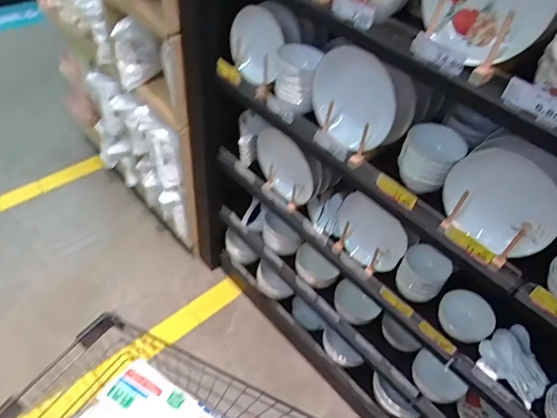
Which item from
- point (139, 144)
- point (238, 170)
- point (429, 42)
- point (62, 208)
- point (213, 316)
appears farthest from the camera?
point (62, 208)

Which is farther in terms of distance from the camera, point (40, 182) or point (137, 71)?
point (40, 182)

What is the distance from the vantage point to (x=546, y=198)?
76.7cm

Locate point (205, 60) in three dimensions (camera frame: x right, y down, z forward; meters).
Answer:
(-0.197, -0.403, 1.159)

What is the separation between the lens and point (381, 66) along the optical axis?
2.595 ft

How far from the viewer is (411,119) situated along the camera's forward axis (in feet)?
2.858

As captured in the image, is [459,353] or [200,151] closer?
[459,353]

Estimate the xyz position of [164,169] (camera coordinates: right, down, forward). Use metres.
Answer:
(-0.425, -0.148, 1.590)

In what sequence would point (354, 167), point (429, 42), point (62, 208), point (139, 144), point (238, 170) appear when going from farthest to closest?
point (62, 208) → point (139, 144) → point (238, 170) → point (354, 167) → point (429, 42)

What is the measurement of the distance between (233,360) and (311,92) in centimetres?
133.4

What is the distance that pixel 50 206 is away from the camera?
212.7 cm

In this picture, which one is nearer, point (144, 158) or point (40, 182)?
point (144, 158)

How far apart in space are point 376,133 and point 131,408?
32.55 inches

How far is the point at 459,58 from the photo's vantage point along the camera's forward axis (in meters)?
0.706

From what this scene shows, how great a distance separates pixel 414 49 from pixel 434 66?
1.92 inches

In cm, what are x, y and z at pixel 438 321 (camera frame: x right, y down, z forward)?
(38.6, 27.2, 103.0)

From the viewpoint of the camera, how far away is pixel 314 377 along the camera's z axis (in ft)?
5.466

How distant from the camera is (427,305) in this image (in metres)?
1.084

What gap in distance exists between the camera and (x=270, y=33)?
3.314ft

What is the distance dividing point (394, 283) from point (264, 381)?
101.8 cm

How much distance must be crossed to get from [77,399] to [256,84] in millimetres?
885

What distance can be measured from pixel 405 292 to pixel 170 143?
92.5cm

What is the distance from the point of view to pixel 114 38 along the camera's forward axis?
4.582ft
